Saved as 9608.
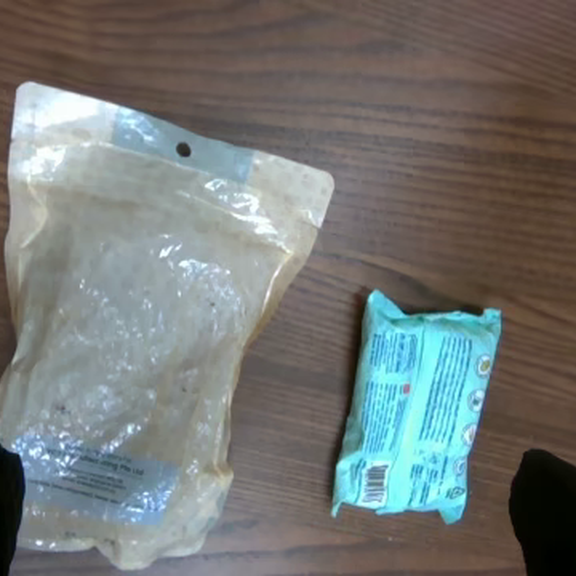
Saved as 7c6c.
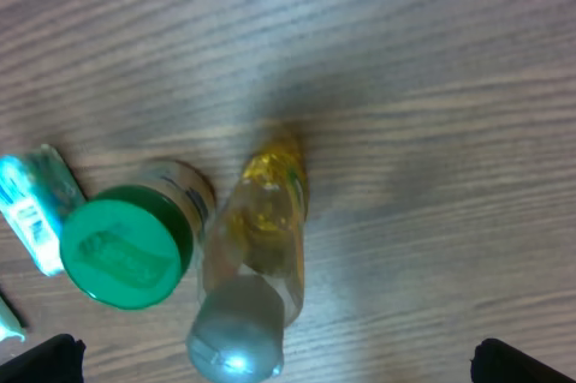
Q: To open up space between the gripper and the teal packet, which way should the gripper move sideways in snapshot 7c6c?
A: right
